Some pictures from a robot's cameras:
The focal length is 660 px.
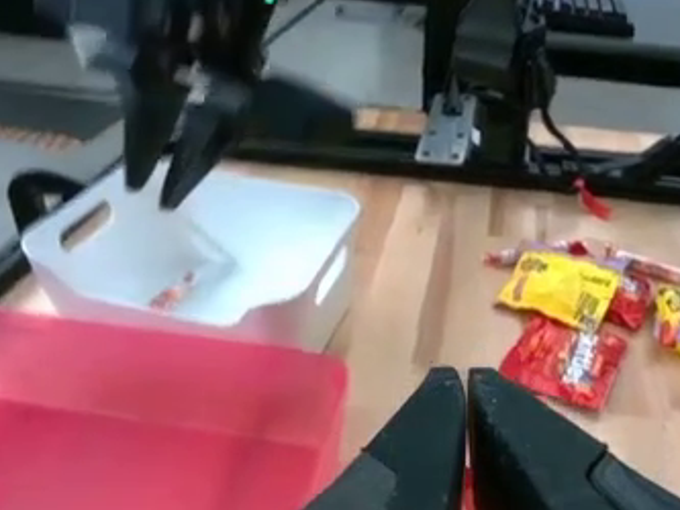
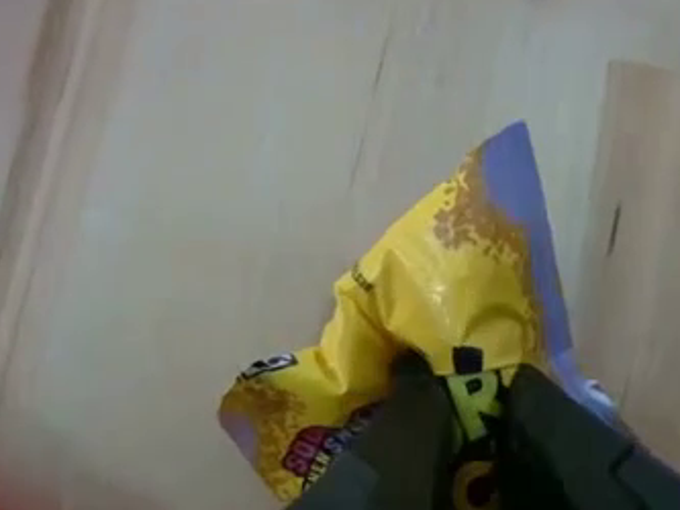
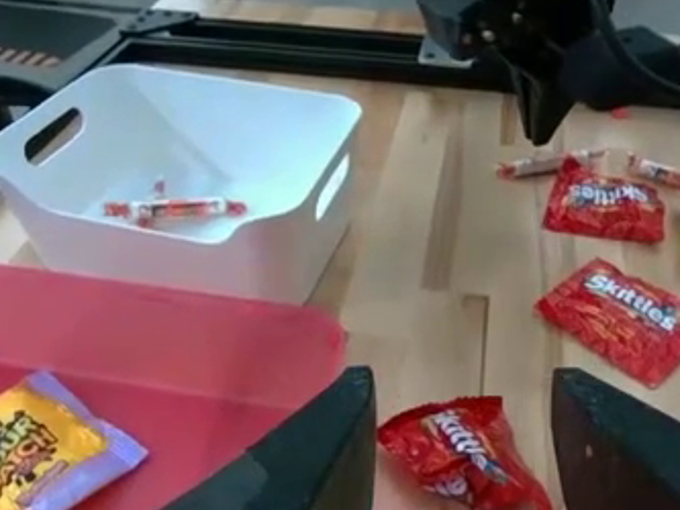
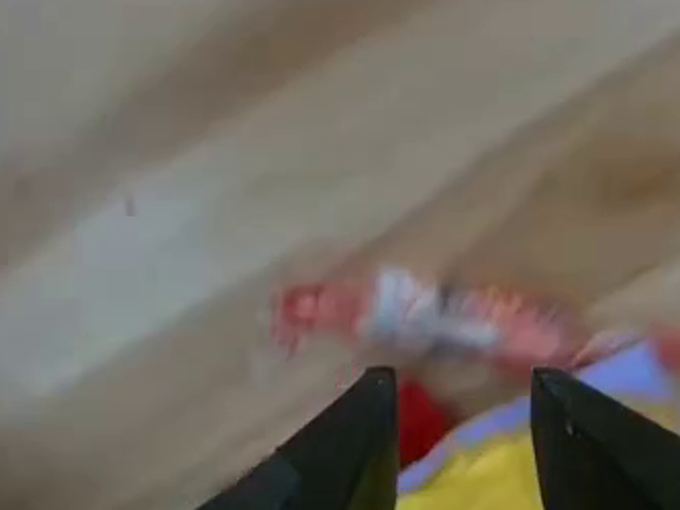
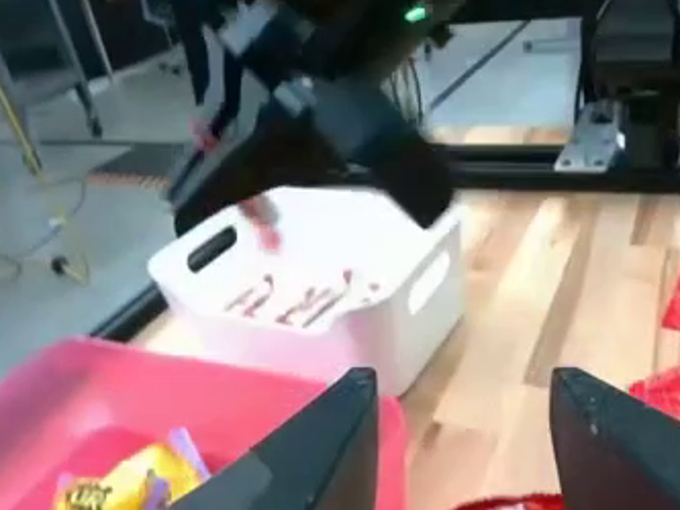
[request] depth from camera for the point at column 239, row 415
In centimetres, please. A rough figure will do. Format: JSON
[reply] {"estimate_cm": 38}
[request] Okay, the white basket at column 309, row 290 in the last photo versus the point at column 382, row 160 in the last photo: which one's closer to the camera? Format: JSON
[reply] {"estimate": "point at column 382, row 160 in the last photo"}
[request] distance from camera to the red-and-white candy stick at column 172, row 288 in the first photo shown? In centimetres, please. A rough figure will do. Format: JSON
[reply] {"estimate_cm": 52}
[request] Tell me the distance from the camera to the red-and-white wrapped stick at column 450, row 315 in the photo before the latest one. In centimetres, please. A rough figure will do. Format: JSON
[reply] {"estimate_cm": 14}
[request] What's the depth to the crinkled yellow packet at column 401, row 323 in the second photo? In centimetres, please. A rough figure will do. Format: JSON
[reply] {"estimate_cm": 9}
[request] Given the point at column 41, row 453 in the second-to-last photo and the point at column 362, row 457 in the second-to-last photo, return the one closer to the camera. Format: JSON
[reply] {"estimate": "point at column 362, row 457 in the second-to-last photo"}
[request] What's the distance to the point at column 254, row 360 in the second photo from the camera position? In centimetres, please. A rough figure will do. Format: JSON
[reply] {"estimate_cm": 10}
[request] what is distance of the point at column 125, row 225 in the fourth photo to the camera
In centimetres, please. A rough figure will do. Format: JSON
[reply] {"estimate_cm": 14}
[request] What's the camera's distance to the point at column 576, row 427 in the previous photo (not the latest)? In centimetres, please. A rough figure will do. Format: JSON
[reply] {"estimate_cm": 8}
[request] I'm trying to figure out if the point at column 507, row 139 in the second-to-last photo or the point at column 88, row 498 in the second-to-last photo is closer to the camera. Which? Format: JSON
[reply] {"estimate": "point at column 507, row 139 in the second-to-last photo"}
